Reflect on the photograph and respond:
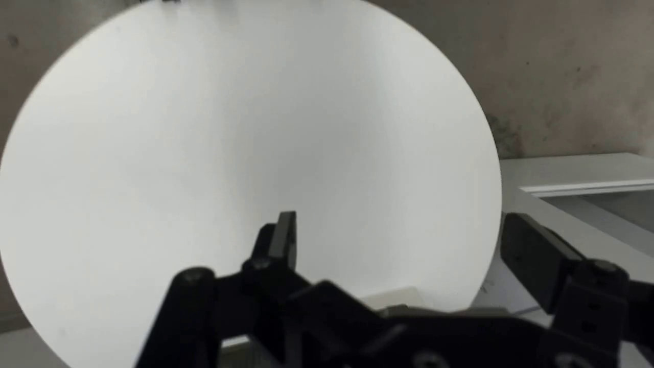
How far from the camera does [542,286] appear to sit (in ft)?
0.44

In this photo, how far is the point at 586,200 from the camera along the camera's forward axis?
132.0 centimetres

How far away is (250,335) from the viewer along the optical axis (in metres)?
0.12

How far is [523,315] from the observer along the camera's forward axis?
1002mm

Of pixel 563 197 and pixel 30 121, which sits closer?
pixel 30 121

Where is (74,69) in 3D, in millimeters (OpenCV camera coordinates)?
(-381, -174, 566)

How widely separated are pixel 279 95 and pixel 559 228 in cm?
79.0

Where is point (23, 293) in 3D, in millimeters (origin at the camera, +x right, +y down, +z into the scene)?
(-540, 193, 667)

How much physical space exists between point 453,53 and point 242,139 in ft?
3.62

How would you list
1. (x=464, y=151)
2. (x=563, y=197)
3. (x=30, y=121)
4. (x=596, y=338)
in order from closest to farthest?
(x=596, y=338)
(x=30, y=121)
(x=464, y=151)
(x=563, y=197)

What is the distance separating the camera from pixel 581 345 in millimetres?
77

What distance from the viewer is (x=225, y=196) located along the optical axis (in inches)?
25.84

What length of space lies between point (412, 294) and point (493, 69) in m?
1.10

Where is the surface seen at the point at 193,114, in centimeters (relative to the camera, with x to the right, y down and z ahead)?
(-21.6, -11.3, 60.7)

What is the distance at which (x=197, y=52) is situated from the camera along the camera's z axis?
1.910 ft

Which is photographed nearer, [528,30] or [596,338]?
[596,338]

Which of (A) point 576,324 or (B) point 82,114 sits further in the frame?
(B) point 82,114

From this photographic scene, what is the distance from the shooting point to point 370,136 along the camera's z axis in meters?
0.66

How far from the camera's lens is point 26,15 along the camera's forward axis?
45.18 inches

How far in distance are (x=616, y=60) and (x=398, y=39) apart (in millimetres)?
1456

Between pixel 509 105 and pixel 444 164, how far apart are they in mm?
1027

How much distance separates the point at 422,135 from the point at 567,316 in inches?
24.14

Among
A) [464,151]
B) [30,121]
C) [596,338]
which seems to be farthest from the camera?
[464,151]
